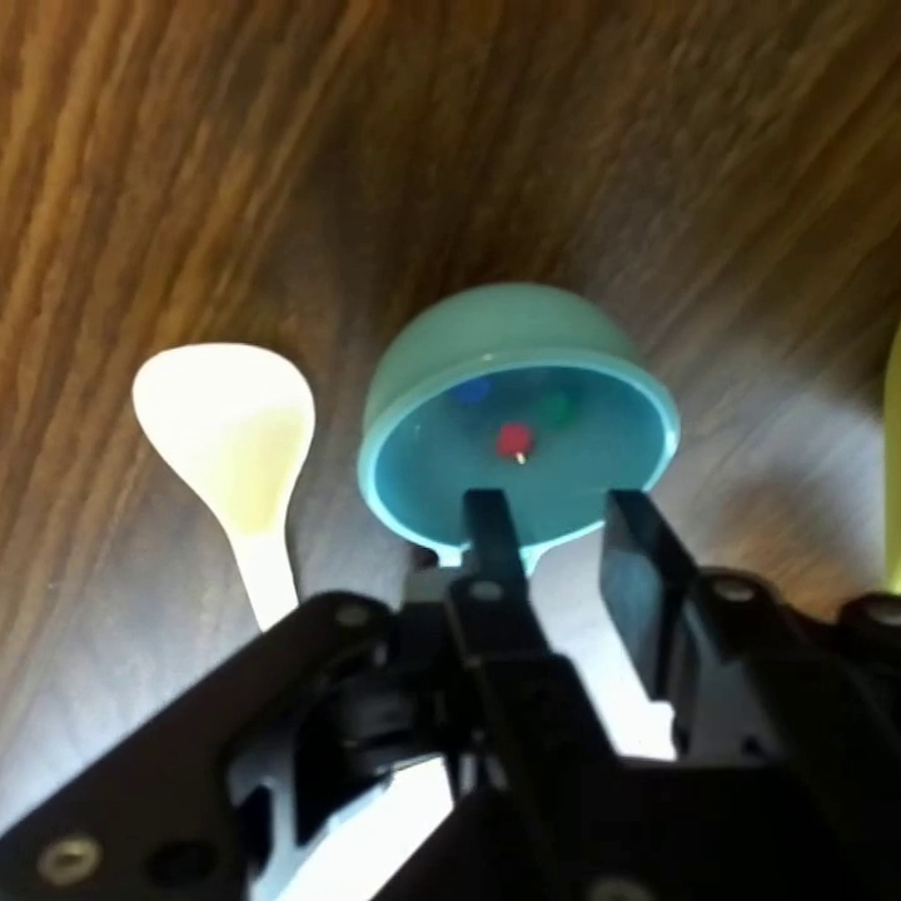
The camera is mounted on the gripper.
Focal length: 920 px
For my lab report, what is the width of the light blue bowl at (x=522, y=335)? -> 0.060 metres
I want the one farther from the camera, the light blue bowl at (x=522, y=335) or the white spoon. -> the white spoon
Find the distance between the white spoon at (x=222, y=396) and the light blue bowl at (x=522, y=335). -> 0.069 metres
